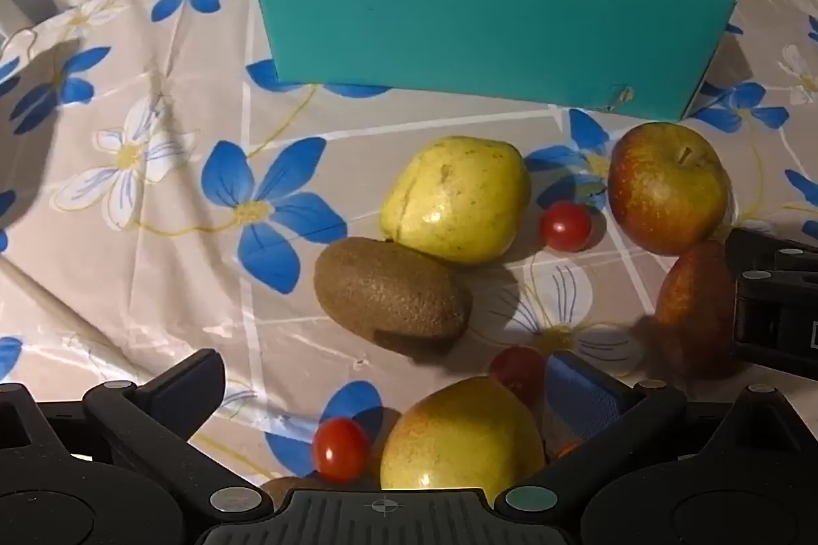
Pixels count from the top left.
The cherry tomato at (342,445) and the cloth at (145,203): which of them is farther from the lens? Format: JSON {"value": "cloth"}
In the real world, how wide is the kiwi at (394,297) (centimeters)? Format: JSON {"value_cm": 4.3}
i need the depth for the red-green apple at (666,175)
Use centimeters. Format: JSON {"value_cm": 21.0}
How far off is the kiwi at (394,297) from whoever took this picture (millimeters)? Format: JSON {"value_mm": 199}
